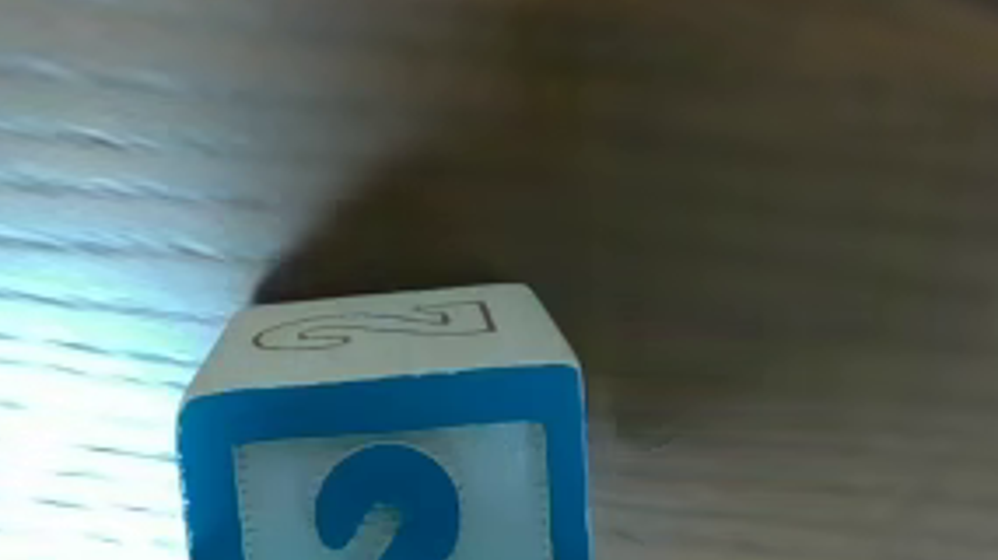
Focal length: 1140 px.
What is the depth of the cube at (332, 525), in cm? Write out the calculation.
Physical size: about 2.9 cm
Endpoints: (190, 538), (587, 504)
Size in pixels = sqrt((587 - 190)^2 + (538 - 504)^2) = 398 px
Depth = focal length * physical size / size in pixels = 1140 * 2.9 / 398 = 8.3 cm
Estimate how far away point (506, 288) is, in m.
0.109
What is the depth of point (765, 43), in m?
0.106
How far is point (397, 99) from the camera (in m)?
0.109
